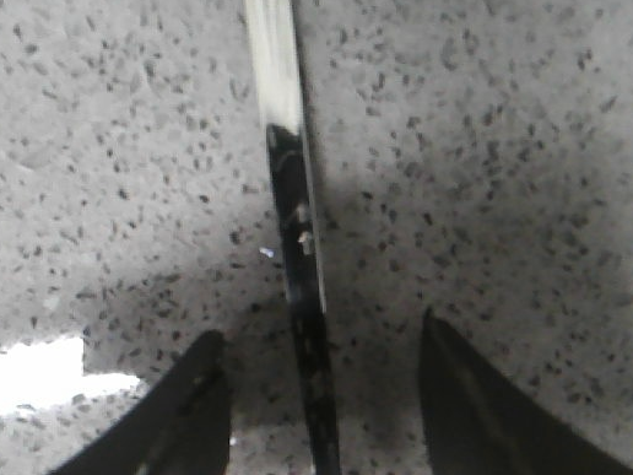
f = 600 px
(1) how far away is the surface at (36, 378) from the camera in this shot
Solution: 12.8 centimeters.
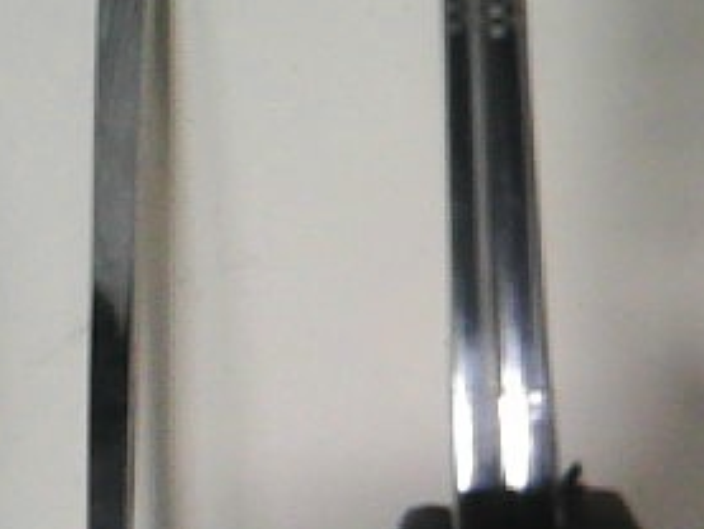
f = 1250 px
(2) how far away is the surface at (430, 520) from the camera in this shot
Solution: 11.0 centimeters.
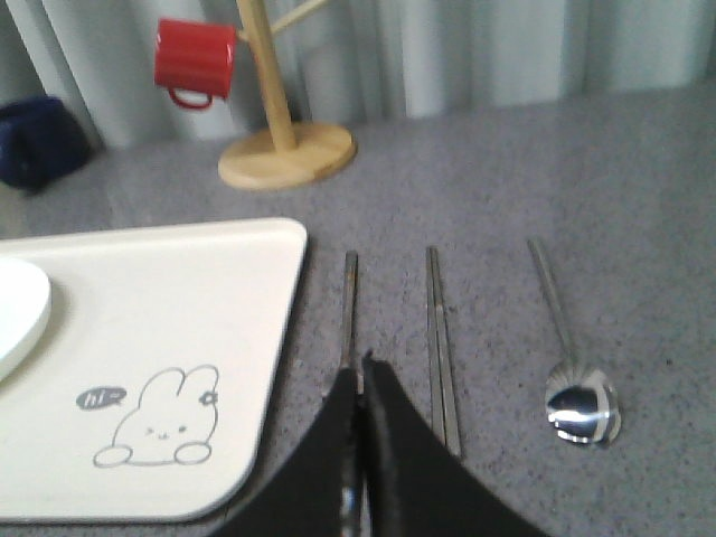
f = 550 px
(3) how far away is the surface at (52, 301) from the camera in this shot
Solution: 43.9 centimeters.
